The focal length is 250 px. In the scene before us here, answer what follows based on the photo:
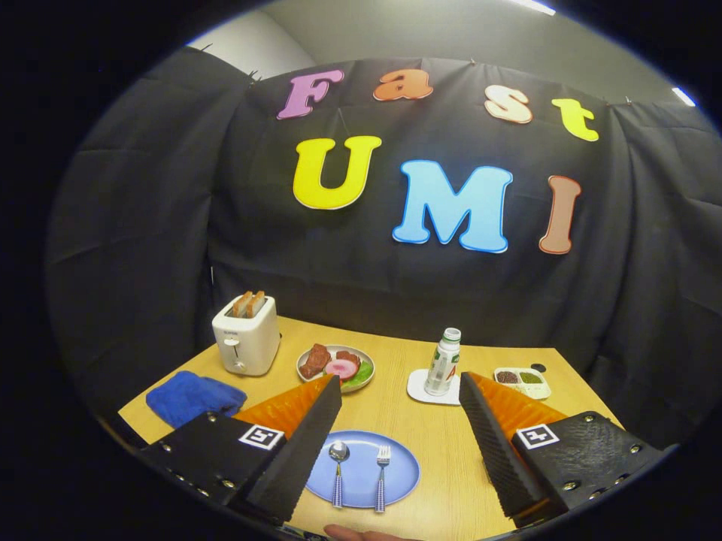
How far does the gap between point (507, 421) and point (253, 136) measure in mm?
1175

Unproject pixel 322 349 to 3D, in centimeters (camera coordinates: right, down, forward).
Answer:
(-10.9, 23.8, 62.2)

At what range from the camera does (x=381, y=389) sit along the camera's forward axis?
519 mm

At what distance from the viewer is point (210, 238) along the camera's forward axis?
3.186ft

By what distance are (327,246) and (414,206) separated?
1.027 feet

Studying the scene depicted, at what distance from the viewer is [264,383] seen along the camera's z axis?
1.695 ft

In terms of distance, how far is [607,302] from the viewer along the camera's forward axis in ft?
1.77

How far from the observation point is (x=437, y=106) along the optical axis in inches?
24.01

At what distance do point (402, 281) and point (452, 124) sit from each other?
609 millimetres

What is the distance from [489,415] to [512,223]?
710mm

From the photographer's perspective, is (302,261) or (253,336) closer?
(253,336)

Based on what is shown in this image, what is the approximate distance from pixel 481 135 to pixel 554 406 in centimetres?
91.3

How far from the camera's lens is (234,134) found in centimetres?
85.2

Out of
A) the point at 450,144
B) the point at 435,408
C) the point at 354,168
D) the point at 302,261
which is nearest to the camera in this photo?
the point at 435,408

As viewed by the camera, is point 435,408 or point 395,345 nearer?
point 435,408

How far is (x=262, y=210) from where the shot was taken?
2.810ft

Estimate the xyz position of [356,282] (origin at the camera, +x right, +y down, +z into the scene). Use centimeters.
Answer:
(-1.4, 4.3, 79.6)

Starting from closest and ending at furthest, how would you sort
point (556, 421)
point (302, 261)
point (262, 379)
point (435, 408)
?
1. point (556, 421)
2. point (435, 408)
3. point (262, 379)
4. point (302, 261)

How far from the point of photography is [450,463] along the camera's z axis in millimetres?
274

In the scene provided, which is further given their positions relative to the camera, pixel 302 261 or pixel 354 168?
pixel 302 261

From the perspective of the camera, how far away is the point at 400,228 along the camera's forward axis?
722 millimetres

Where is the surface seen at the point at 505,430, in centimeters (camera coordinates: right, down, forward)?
(5.3, 7.3, 6.5)

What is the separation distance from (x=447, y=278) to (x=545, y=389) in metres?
0.47
